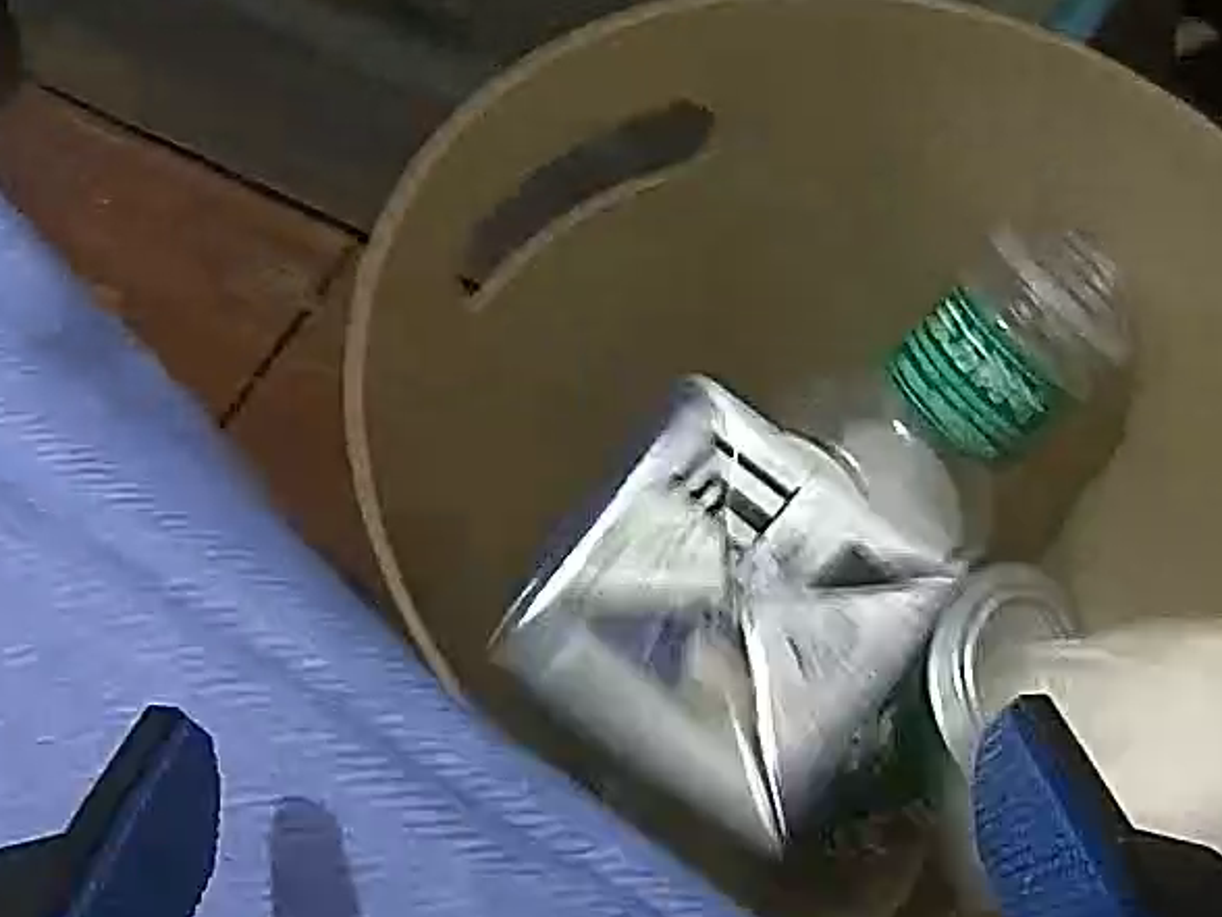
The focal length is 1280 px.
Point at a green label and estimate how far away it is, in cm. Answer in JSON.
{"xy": [975, 389], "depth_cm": 28.2}
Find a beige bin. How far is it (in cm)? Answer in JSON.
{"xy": [861, 136], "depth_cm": 29.0}
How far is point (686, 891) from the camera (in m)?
0.142
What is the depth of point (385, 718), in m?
0.146
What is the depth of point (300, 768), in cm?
14.0
